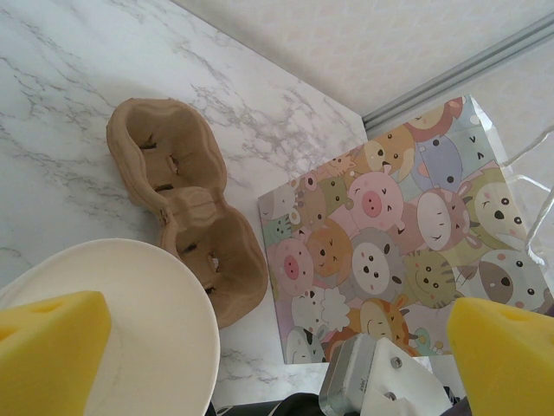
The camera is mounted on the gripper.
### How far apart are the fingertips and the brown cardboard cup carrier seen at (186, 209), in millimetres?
217 millimetres

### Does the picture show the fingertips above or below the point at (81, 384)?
above

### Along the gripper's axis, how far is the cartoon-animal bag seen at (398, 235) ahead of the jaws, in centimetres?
19.6 centimetres

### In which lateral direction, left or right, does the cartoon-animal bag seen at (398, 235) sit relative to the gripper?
right

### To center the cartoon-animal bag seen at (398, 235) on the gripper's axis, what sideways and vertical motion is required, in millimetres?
right by 110 millimetres; down by 107 millimetres

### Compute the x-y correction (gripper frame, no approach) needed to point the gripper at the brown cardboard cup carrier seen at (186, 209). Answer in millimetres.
left by 82 millimetres; down by 75 millimetres

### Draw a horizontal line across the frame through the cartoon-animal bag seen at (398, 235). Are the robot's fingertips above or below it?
below

